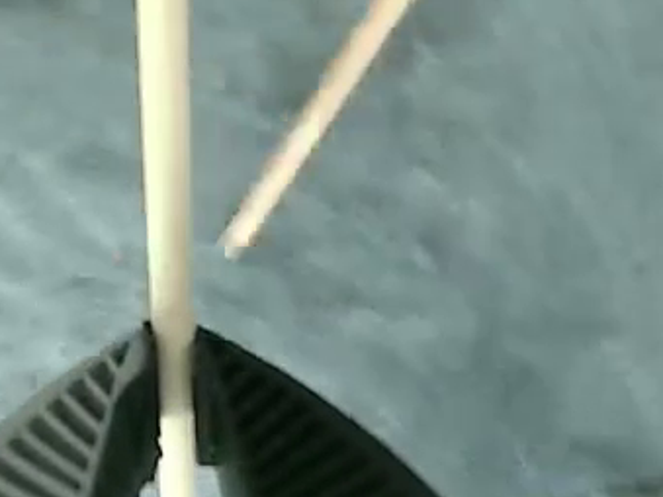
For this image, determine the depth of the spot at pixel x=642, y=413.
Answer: 21.3 centimetres
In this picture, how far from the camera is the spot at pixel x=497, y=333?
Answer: 20.9 centimetres
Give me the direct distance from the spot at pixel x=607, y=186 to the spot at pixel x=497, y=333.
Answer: 4.1 centimetres
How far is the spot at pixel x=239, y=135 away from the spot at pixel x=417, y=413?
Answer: 7.9 centimetres
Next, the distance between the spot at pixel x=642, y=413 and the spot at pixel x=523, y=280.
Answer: 4.3 centimetres
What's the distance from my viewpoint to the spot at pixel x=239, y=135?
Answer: 19.7 centimetres
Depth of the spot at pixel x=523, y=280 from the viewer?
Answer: 20.5 centimetres
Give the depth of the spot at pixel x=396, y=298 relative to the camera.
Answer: 20.7 centimetres
